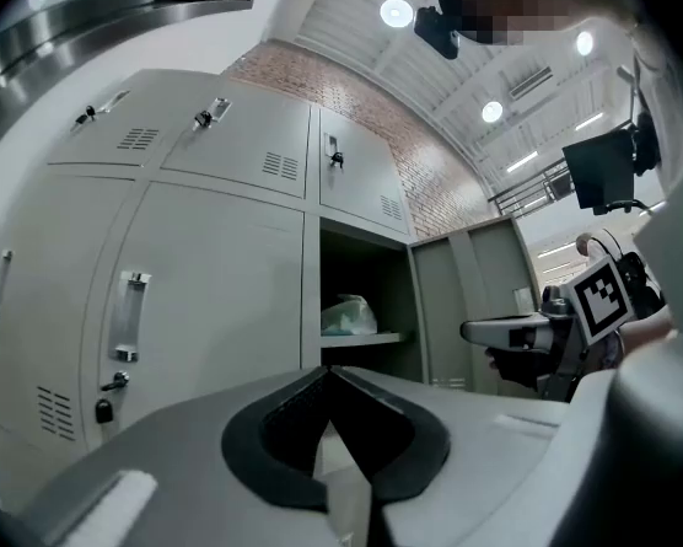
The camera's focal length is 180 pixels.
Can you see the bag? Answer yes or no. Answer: yes
